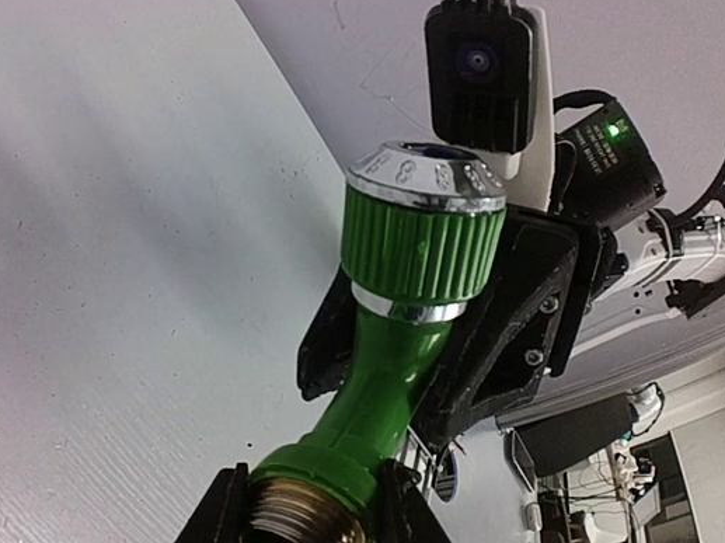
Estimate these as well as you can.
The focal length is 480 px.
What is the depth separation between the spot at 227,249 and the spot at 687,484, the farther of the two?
379.5cm
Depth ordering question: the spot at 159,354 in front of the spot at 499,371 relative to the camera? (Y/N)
N
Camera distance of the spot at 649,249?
31.6cm
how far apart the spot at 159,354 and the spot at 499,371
22.9cm
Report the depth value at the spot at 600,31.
54.3cm
